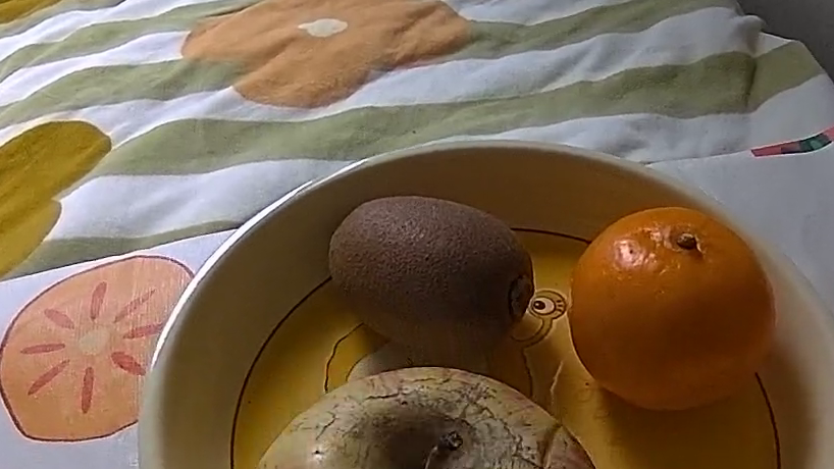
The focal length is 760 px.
**Question:** If the picture were reflected across its vertical centre line, is the brown kiwi then to the right or left of the tangerine @ (673, 318)?
**Answer:** Right.

**Question:** If the arm carries something sideways from the tangerine @ (673, 318) to the brown kiwi, which direction does it move across the picture, right or left?
**Answer:** Left.

